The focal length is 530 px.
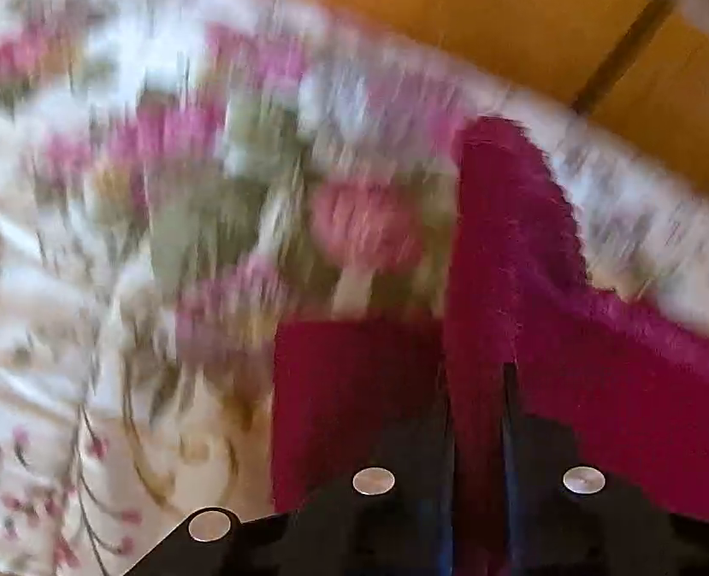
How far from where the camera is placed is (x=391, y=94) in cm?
28.9

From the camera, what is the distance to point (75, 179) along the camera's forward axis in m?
0.200

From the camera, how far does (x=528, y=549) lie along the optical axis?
66mm

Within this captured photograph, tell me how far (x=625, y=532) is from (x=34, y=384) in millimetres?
175

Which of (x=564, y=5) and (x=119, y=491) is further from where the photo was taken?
(x=564, y=5)

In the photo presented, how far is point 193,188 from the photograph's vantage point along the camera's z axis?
0.216 metres

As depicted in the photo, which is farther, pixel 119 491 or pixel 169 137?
pixel 169 137

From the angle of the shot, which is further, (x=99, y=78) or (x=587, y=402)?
(x=99, y=78)

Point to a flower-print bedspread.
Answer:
[6,226]

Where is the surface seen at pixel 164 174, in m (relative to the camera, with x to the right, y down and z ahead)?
(-0.084, -0.046, 0.215)

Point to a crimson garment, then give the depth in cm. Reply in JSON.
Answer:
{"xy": [692, 414], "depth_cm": 20.0}

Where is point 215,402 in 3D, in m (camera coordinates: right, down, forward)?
(-0.049, 0.039, 0.176)

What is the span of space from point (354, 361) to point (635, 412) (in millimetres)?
120

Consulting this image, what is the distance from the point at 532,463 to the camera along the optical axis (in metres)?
0.082

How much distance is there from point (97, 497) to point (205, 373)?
6.0 centimetres

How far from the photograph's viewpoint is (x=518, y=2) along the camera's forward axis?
347 mm

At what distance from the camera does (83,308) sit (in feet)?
0.577

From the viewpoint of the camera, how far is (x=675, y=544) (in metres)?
0.056

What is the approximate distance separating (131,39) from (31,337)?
169 mm
